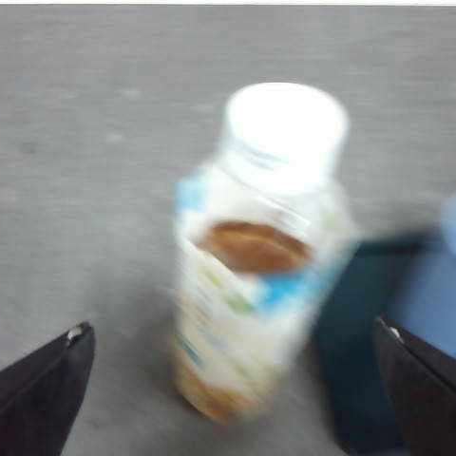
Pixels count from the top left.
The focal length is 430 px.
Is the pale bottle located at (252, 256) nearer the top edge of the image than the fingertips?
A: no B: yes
B

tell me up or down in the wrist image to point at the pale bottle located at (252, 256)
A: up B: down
A

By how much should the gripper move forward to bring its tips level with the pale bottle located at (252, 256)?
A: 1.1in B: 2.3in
A

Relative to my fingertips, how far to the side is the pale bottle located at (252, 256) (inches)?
right: 0.2in

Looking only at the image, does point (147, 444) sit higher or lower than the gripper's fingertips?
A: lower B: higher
A

